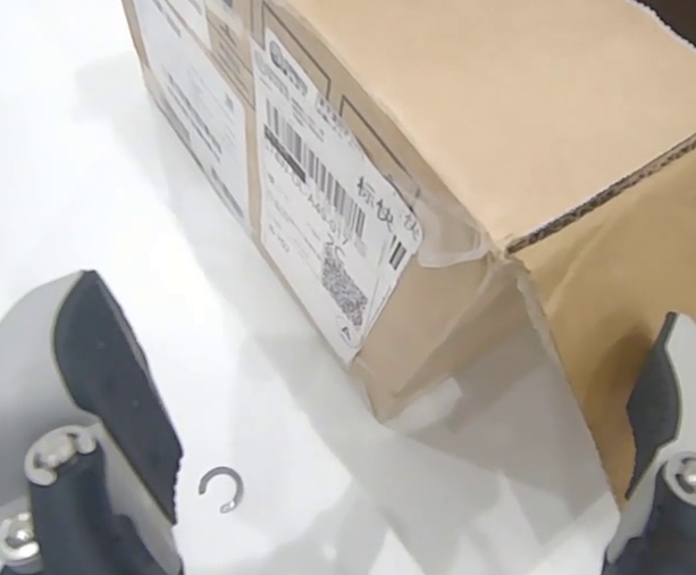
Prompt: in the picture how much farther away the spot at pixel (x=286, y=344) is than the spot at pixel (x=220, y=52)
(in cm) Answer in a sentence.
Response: Measured from the camera, the spot at pixel (x=286, y=344) sits behind the spot at pixel (x=220, y=52) by 7.7 cm.

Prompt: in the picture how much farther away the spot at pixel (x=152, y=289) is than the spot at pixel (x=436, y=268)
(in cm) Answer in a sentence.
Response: Measured from the camera, the spot at pixel (x=152, y=289) sits behind the spot at pixel (x=436, y=268) by 13.4 cm.

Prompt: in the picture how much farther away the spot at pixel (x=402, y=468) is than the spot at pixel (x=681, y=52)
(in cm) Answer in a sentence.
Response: Measured from the camera, the spot at pixel (x=402, y=468) sits behind the spot at pixel (x=681, y=52) by 10.0 cm.

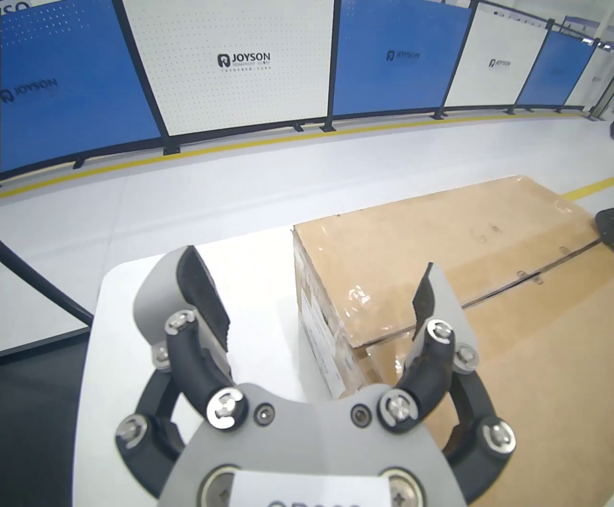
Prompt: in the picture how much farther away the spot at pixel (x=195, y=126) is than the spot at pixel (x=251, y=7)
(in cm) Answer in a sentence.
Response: Measured from the camera, the spot at pixel (x=195, y=126) sits behind the spot at pixel (x=251, y=7) by 40.9 cm.

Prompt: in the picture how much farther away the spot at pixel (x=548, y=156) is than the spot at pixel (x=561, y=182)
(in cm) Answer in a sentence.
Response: Measured from the camera, the spot at pixel (x=548, y=156) sits behind the spot at pixel (x=561, y=182) by 31.2 cm.

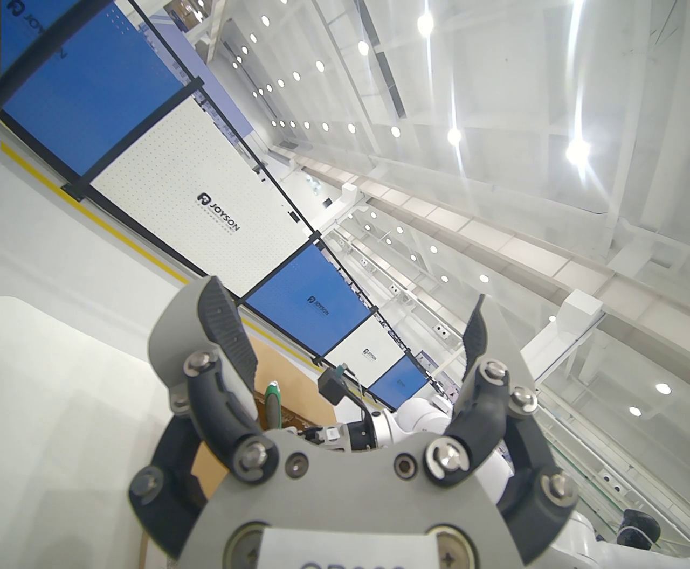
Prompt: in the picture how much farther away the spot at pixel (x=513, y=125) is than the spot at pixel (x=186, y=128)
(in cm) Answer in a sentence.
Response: Measured from the camera, the spot at pixel (x=513, y=125) sits behind the spot at pixel (x=186, y=128) by 210.5 cm.

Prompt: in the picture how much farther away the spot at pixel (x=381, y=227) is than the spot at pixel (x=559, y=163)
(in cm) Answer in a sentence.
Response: Measured from the camera, the spot at pixel (x=381, y=227) sits behind the spot at pixel (x=559, y=163) by 379.9 cm.

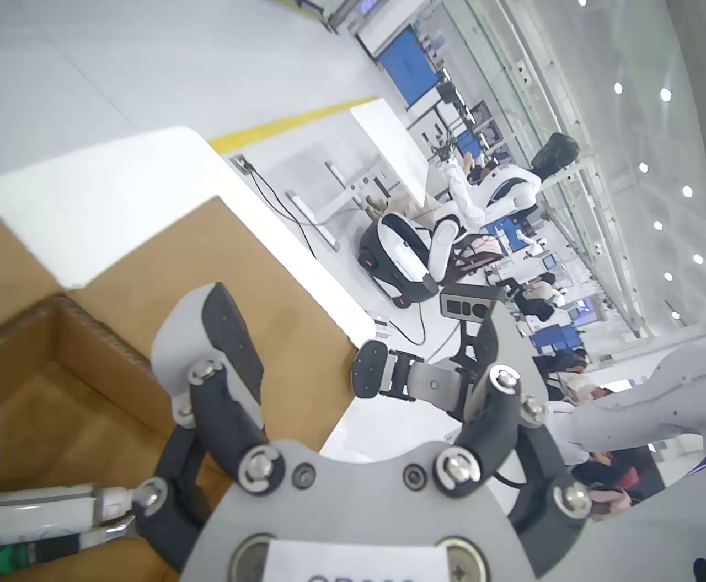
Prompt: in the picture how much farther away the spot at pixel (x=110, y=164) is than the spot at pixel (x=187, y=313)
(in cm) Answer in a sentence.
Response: Measured from the camera, the spot at pixel (x=110, y=164) sits behind the spot at pixel (x=187, y=313) by 26.8 cm.

